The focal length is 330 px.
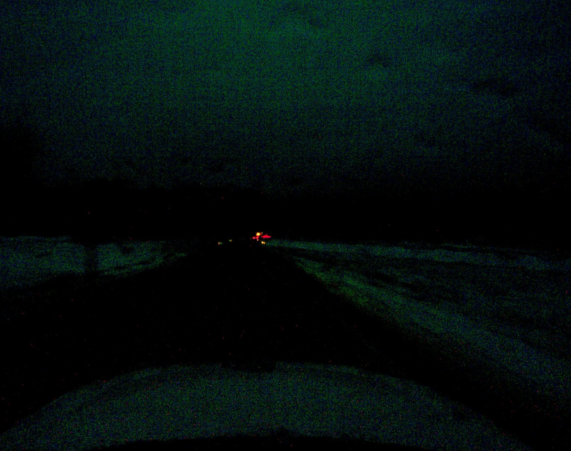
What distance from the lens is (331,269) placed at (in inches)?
683

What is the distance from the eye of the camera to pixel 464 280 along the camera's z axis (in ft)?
58.8

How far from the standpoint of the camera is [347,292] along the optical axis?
9.02 metres

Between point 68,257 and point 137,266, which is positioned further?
point 68,257

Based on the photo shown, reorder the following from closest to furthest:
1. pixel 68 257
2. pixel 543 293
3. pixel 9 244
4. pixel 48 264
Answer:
pixel 543 293
pixel 48 264
pixel 68 257
pixel 9 244

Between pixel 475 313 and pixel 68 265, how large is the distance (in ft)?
64.5

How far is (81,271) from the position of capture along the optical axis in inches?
625

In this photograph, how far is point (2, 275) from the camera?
1323cm

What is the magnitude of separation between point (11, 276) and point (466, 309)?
1691 cm

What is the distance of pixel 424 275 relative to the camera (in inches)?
770

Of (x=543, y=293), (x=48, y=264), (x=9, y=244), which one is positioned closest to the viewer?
(x=543, y=293)

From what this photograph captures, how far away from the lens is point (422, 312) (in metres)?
7.48

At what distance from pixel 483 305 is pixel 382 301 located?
449 cm

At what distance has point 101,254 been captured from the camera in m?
27.5

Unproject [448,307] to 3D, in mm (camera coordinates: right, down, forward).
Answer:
(4154, 2108, 9174)

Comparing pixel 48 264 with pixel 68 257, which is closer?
pixel 48 264

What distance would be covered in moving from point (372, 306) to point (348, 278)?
6828 mm

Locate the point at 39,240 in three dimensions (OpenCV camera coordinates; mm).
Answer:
(-34975, 2132, 43342)

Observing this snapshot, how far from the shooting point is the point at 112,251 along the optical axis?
3210 cm

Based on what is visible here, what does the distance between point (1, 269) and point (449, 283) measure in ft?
71.6

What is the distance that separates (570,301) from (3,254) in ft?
108

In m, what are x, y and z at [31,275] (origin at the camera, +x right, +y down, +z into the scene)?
(-11.44, 2.24, 13.67)
